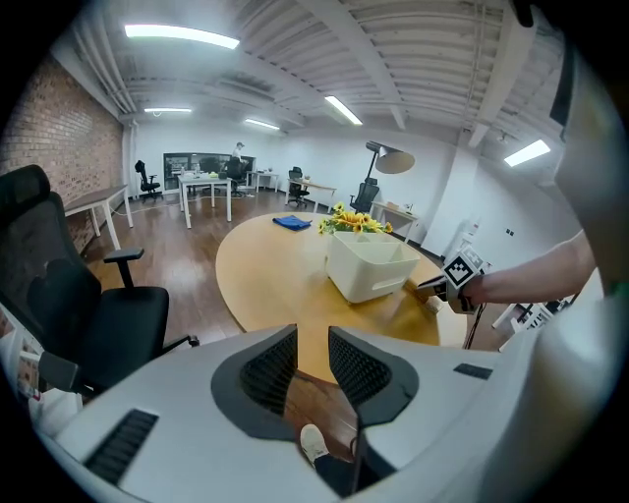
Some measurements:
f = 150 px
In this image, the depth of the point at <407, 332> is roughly twenty-seven centimetres.
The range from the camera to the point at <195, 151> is three hundred fifty-two centimetres.
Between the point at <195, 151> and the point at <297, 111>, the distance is three hundred fifty-seven centimetres.
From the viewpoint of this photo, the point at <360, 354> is seven centimetres away.
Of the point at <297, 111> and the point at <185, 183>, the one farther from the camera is the point at <297, 111>.
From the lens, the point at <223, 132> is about three hundred seventy-nine centimetres away.
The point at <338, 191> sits four hundred thirty-four centimetres from the camera.
